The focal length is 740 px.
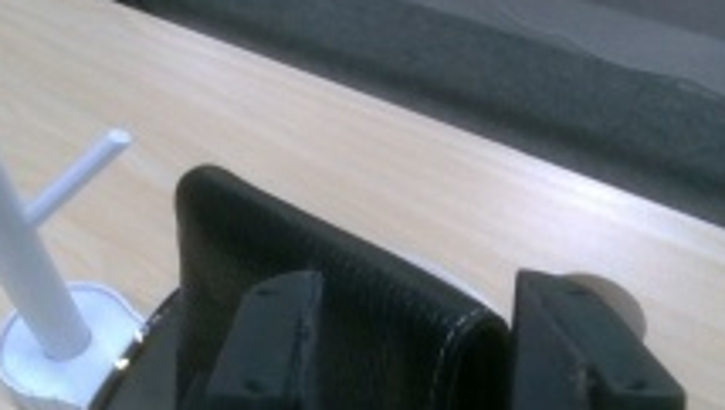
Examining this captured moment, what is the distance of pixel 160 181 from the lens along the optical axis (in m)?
0.386

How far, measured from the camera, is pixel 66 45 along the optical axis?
47.3cm

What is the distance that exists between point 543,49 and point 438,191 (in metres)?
1.335

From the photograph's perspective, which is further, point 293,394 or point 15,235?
point 15,235

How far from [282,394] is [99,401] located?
14.7cm

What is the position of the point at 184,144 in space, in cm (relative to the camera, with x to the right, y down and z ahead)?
(-9.7, -3.3, 40.6)

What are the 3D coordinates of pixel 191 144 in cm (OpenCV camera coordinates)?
(-9.3, -3.3, 40.6)

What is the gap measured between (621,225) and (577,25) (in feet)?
4.683

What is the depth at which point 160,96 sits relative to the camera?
43.6cm

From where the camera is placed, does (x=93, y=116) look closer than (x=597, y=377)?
No

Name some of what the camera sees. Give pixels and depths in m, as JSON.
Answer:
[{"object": "black wallet", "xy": [377, 384], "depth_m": 0.114}]

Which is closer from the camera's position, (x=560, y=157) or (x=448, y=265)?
(x=448, y=265)

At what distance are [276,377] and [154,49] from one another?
0.429 meters

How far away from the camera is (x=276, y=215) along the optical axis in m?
0.164

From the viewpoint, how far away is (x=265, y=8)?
5.721 feet

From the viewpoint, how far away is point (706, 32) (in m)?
1.665

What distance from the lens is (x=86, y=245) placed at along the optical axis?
35.4 centimetres

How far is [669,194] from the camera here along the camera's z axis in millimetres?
1342
